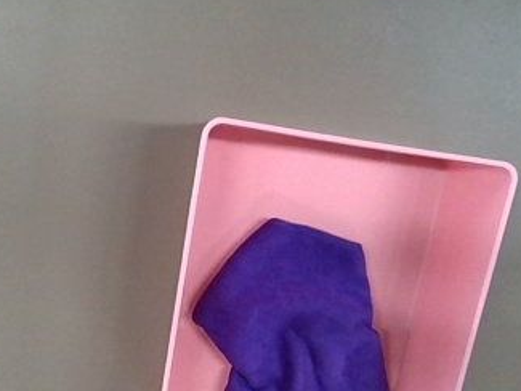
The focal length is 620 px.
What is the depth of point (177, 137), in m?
0.553
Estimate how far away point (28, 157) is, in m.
0.553
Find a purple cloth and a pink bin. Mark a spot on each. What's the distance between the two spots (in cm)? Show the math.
Purple cloth: at (284, 308), depth ~ 56.5 cm
Pink bin: at (427, 212), depth ~ 57.3 cm
Gap in the image plane ~ 16.0 cm
Depth gap = 57.3 - 56.5 = 0.8 cm
Total distance = sqrt(gap in the image plane**2 + depth gap**2) = sqrt(16.0**2 + 0.8**2) = 16.0 cm
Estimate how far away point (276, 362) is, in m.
0.576
